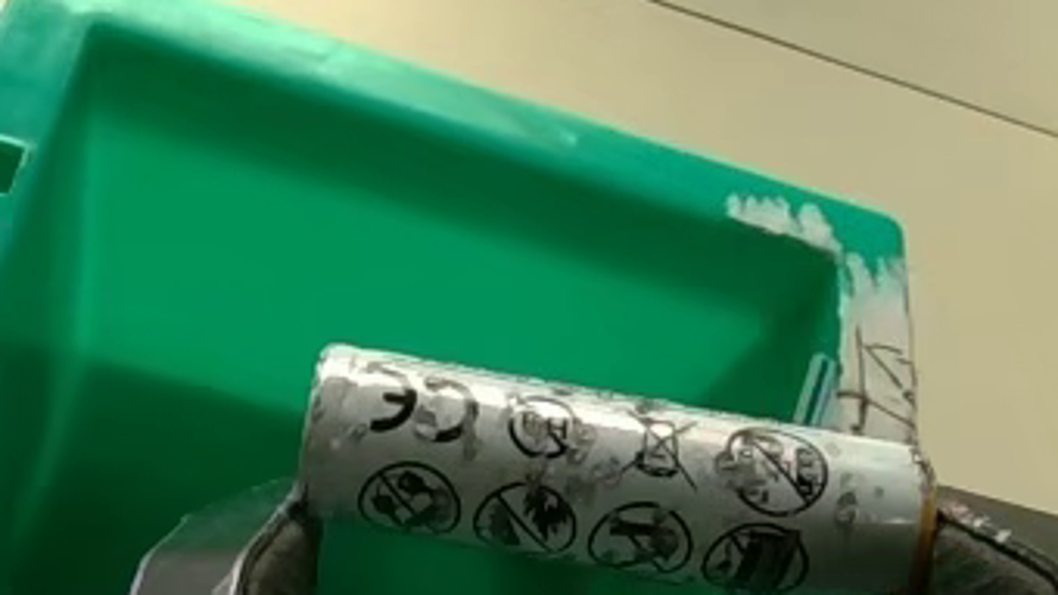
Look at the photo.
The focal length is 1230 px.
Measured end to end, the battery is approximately 5 centimetres.
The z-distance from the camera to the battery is 10 centimetres.
